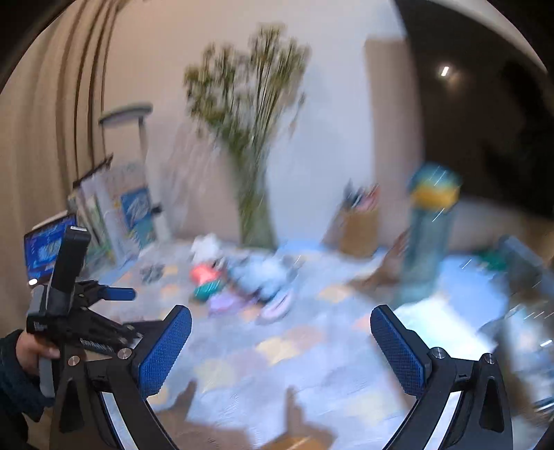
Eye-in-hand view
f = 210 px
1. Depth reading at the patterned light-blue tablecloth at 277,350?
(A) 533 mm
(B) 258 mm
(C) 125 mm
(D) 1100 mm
B
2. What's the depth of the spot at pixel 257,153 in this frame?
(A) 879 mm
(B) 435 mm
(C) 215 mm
B
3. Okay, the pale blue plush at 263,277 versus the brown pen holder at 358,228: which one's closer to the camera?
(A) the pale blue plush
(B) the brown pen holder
A
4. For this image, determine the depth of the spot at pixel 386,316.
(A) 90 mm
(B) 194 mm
A
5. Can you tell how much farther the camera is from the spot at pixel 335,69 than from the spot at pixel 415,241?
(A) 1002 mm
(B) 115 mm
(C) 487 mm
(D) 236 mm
B
